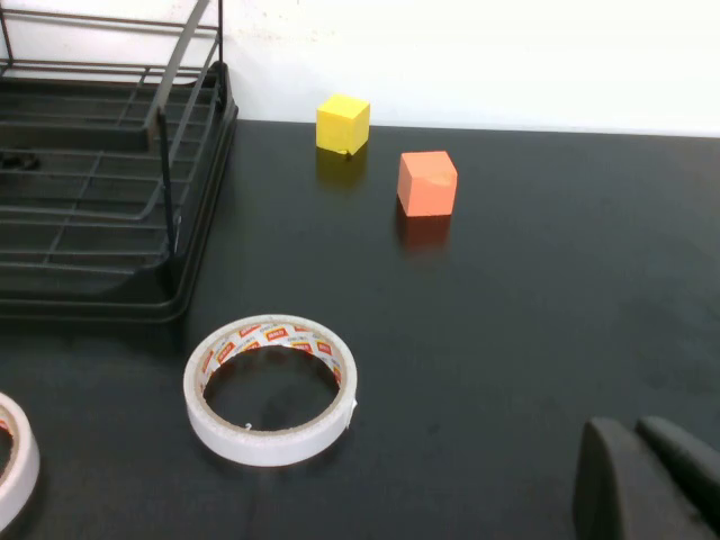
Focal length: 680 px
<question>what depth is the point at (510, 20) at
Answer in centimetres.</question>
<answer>Approx. 65.5 centimetres</answer>
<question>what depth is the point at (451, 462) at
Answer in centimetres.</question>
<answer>Approx. 37.5 centimetres</answer>
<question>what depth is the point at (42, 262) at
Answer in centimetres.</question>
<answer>Approx. 43.9 centimetres</answer>
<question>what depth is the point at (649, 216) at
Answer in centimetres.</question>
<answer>Approx. 58.3 centimetres</answer>
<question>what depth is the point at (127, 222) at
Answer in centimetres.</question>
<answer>Approx. 47.3 centimetres</answer>
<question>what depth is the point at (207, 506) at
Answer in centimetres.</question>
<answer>Approx. 34.3 centimetres</answer>
